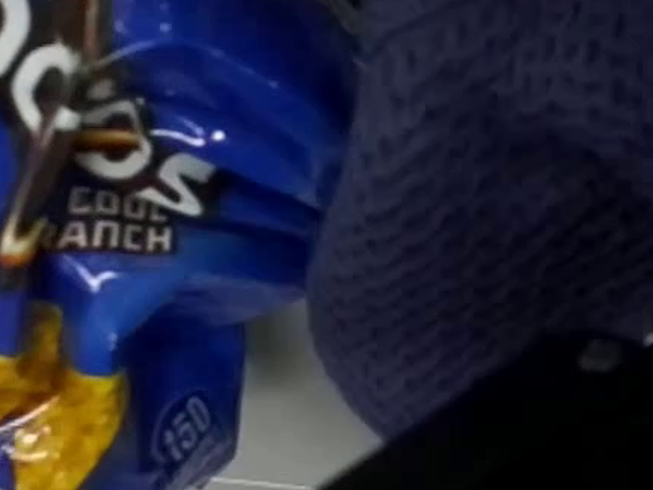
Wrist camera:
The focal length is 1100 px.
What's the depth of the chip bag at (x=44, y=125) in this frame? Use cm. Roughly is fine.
19 cm
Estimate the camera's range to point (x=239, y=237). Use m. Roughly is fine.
0.20 m
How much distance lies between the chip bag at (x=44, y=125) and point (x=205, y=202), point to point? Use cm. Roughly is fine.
3 cm
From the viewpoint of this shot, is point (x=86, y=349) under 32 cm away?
yes
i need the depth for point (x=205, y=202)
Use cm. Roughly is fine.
20 cm
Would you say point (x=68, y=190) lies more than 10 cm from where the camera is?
yes
